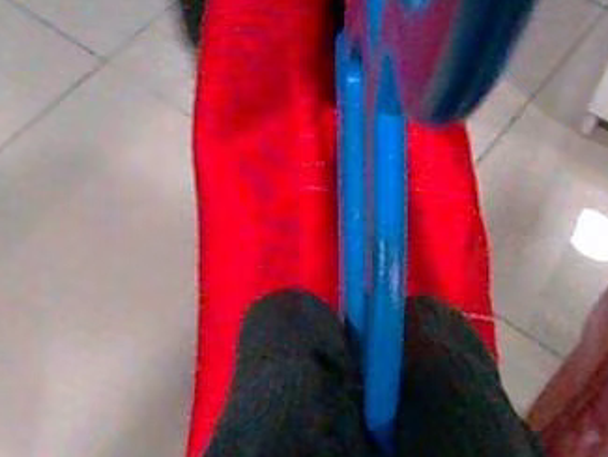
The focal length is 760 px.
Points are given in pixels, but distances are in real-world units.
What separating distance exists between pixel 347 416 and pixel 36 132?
1.055 metres

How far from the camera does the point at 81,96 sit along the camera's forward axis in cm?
107.0

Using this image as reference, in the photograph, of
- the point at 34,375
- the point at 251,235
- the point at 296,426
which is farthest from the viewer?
the point at 34,375

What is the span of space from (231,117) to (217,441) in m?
0.092

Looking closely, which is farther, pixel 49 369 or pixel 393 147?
pixel 49 369

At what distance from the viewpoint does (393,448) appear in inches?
2.63

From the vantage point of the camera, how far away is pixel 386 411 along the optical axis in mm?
68

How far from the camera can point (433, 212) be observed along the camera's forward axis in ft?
0.446

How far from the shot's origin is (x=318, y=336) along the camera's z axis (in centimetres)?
7.4

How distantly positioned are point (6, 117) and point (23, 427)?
0.449 m

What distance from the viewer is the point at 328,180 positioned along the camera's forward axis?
0.441 ft

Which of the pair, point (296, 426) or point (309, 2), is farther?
point (309, 2)

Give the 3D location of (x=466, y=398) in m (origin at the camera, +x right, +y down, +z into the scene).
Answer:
(0.015, 0.015, 0.067)

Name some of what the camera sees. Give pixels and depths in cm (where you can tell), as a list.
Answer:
- red shirt [264, 150]: 14.2 cm
- blue hanger [365, 113]

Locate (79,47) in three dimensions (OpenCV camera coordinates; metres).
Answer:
(-0.330, -0.264, 1.110)

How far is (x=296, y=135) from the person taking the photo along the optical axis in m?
0.143

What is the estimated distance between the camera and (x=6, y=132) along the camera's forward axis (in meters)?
1.039
